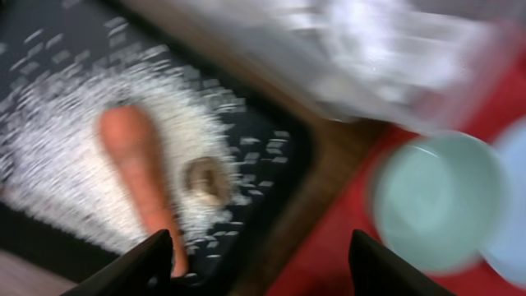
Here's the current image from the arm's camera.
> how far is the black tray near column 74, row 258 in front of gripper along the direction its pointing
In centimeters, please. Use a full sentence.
Along the gripper's pointing direction, the black tray near column 74, row 258 lies ahead of the fingertips by 8.5 centimeters.
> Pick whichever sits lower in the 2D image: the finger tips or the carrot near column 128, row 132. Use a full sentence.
The finger tips are lower in the 2D image.
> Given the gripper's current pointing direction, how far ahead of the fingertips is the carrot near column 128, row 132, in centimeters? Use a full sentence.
Projected onto the approach axis, the distance from the fingertips to the carrot near column 128, row 132 comes to 9.6 centimeters.
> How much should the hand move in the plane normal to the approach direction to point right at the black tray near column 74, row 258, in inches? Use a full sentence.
The sideways and vertical offset from the gripper's axis to the black tray near column 74, row 258 is 6.1 inches left and 4.2 inches down.
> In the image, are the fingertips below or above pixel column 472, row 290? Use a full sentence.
The fingertips appear above pixel column 472, row 290 in the image.
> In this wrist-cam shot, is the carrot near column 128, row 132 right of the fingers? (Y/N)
N.
